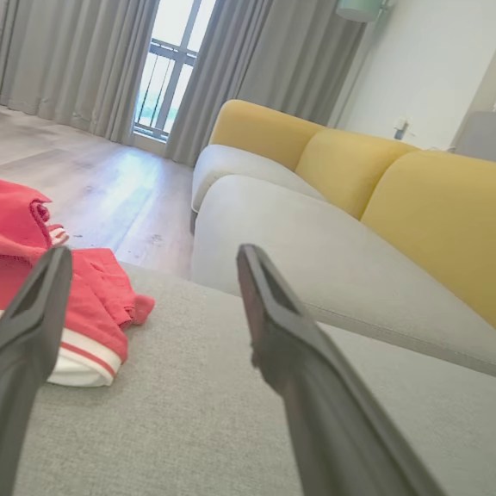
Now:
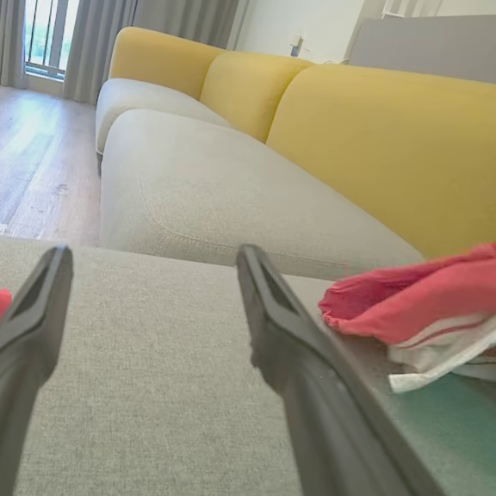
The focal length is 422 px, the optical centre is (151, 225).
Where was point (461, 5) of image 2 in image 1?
out of view
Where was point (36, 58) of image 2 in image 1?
[144, 120]
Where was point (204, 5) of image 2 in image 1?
[309, 84]
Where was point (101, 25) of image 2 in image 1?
[207, 95]
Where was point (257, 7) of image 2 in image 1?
[363, 90]
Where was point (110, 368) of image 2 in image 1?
[222, 367]
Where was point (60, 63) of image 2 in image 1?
[165, 126]
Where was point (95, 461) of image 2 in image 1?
[212, 420]
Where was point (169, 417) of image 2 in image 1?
[265, 407]
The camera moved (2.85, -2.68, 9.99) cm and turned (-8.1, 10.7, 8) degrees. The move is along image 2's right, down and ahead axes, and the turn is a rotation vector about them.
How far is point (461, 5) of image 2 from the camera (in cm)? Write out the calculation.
In image 1: out of view, so can't triangulate
Depth by eye ≈ 154.5 cm
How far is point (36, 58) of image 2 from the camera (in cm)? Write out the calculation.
In image 1: (144, 120)
Lens distortion: small
With the camera's turn undone = (144, 120) rotated by (8.1, -10.7, -8) degrees = (42, 58)
Disparity in x = 42 - 36 = 6 px, too small to triangulate
Depth by eye ≈ 355.3 cm
